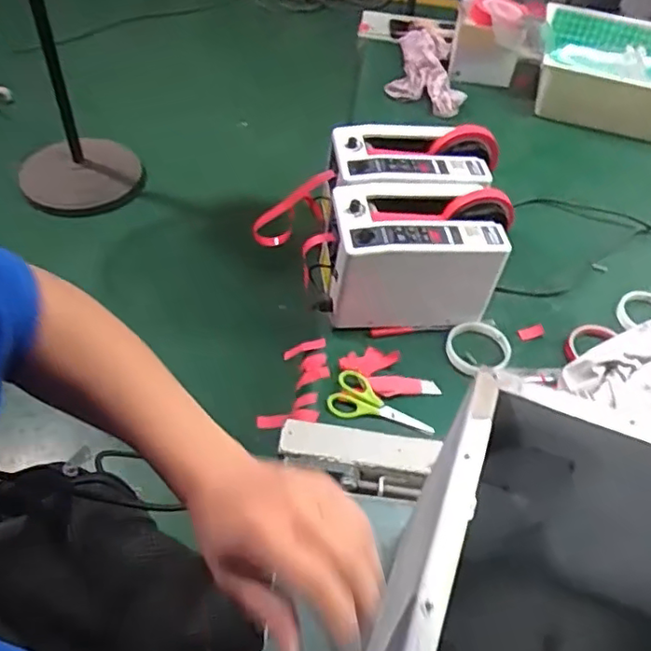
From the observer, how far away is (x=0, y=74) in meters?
2.183

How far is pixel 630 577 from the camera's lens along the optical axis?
1.867 ft

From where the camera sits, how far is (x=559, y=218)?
102.5cm

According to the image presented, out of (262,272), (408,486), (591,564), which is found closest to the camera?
(591,564)

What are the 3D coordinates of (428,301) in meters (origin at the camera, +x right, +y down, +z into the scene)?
(0.135, -0.031, 0.818)

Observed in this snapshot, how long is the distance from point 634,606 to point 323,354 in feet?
1.420

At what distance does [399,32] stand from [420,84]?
0.770 ft

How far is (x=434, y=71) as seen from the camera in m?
1.206

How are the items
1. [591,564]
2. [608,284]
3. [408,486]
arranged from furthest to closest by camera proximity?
[608,284], [408,486], [591,564]

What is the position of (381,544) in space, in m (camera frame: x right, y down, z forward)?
(0.061, 0.237, 0.673)

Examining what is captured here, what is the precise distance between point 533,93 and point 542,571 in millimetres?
1000

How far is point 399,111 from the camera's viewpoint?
1.201m

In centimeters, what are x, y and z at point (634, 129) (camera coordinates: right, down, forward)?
(59.9, -38.0, 120.6)

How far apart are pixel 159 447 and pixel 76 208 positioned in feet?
6.031

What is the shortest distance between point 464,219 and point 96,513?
0.554 meters

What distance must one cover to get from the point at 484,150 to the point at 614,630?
24.20 inches

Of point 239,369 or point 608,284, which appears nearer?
point 608,284

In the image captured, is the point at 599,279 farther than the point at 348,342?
Yes

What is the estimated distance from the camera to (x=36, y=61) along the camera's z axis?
2.034 m

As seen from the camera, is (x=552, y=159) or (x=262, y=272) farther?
(x=262, y=272)

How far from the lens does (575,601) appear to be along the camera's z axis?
613mm

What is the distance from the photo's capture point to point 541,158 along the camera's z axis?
107.8cm

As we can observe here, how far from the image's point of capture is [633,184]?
1078mm
